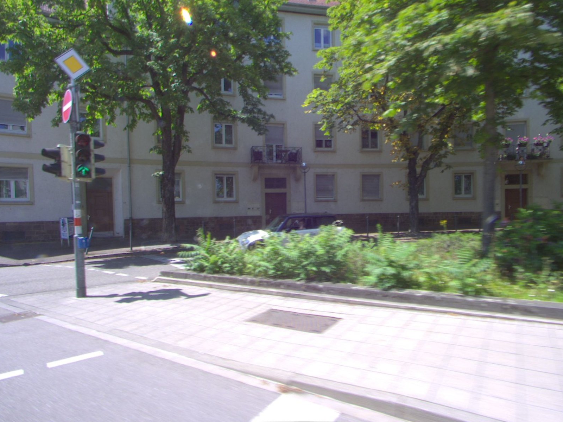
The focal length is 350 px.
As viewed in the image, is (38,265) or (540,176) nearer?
(38,265)

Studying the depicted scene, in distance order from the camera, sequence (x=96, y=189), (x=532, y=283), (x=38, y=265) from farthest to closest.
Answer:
(x=96, y=189) > (x=38, y=265) > (x=532, y=283)

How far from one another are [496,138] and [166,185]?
1323cm

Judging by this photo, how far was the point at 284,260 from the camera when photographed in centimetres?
676

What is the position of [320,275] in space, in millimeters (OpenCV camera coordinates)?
(701, 1111, 6179)

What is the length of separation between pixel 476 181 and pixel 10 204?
82.9ft

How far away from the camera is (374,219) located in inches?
862

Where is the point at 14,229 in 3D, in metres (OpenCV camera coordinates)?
(-12.14, 0.83, 16.50)

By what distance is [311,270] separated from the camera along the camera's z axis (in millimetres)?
6379

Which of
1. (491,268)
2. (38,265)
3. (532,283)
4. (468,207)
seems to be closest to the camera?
(532,283)

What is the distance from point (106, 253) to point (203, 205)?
719 centimetres

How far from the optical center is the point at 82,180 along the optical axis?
6817 mm

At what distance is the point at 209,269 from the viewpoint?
762cm

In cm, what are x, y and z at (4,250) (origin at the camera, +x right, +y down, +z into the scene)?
(-1091, 152, 1433)

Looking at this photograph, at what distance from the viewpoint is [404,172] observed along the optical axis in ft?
71.9

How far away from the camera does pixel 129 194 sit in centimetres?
1873

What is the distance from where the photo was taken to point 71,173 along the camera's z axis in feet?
23.0

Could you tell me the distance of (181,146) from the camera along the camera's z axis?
16231 millimetres

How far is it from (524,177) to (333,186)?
1236cm

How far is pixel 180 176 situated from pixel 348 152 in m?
10.3

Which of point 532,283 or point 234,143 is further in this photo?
point 234,143

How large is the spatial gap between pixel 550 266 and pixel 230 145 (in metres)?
18.0
